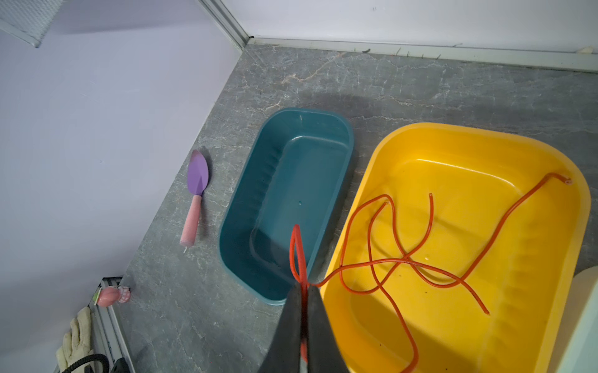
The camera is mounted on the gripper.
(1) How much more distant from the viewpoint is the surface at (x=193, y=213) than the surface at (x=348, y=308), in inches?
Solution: 7.0
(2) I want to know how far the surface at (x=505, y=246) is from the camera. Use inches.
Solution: 8.3
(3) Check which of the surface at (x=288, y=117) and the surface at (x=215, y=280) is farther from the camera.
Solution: surface at (x=215, y=280)
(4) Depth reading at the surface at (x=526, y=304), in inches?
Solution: 6.8
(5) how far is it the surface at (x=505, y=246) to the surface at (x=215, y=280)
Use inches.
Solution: 16.4
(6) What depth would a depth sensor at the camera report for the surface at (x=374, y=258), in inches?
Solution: 10.4
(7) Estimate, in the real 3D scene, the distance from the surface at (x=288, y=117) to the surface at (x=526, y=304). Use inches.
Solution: 12.8
